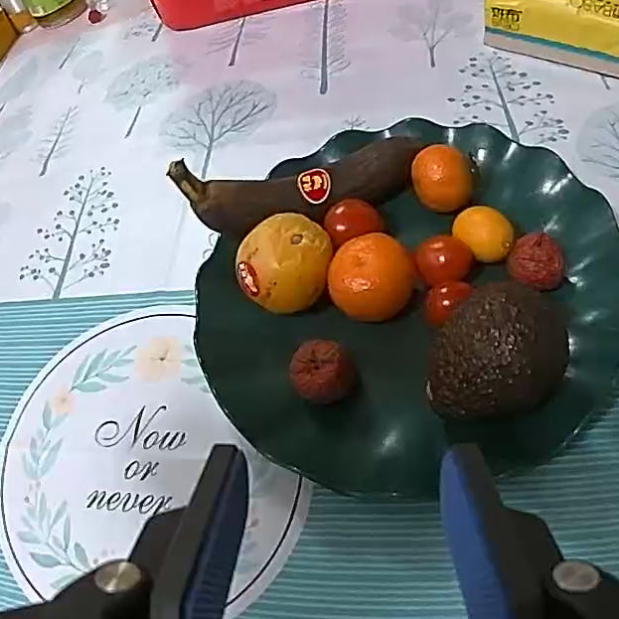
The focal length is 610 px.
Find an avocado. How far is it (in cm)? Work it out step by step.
Location: (496, 348)
Edges: (429, 351), (569, 351)
Size in the image = 569 − 429 = 140 px
Real size ≈ 6.3 cm
Distance = focal length × real size ÷ size in the image = 610 × 6.3 ÷ 140 = 27.4 cm
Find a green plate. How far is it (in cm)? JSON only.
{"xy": [590, 253], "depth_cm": 31.3}
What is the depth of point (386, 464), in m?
0.277
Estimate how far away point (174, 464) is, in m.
0.311
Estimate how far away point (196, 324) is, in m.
0.325
